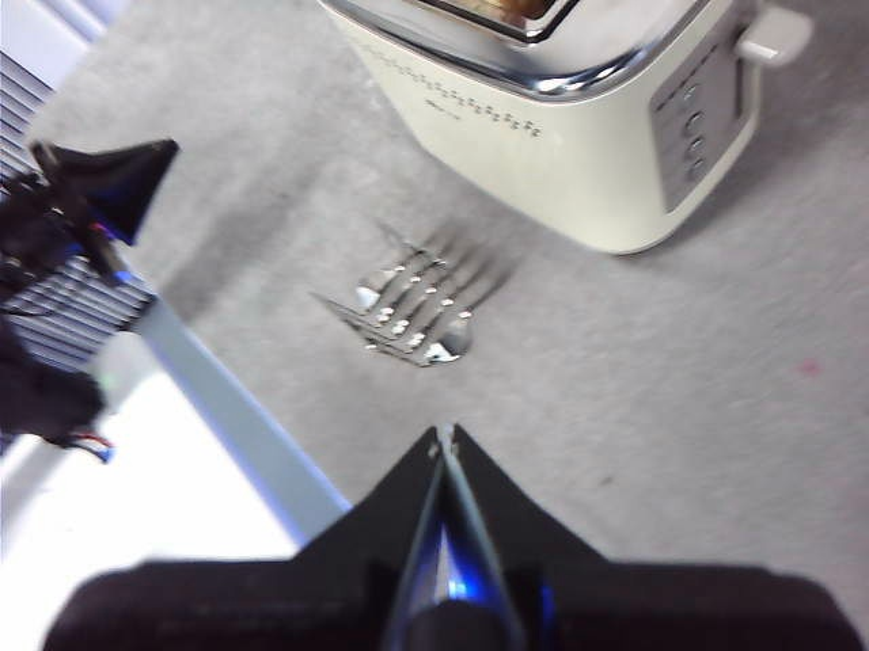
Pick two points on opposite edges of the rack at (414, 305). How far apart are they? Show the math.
Actual size ≈ 10.9 cm
Edges: (375, 350), (442, 233)
Apparent size = √((442 - 375)² + (350 - 233)²) = 135 px
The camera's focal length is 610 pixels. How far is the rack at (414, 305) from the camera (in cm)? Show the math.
Depth = focal length · actual size / apparent size = 610 · 10.9 / 135 = 49.3 cm
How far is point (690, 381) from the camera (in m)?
0.381
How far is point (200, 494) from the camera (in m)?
0.502
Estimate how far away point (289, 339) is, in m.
0.520
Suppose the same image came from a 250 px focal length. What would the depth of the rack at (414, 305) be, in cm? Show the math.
Depth = focal length · actual size / apparent size = 250 · 10.9 / 135 = 20.2 cm
